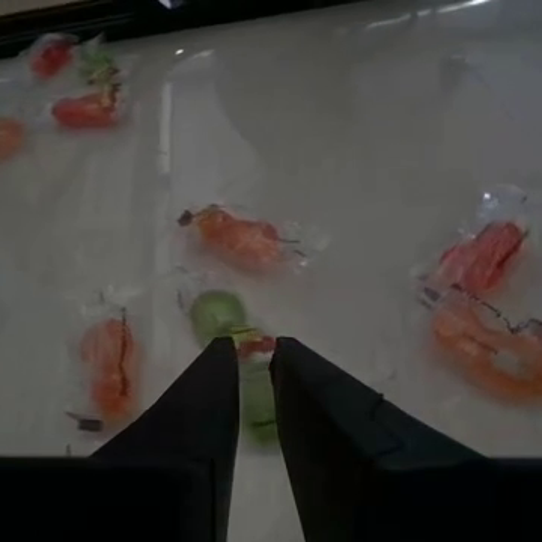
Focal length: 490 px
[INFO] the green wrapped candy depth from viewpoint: 21.9 centimeters
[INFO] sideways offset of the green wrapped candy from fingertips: Left 0.6 centimeters
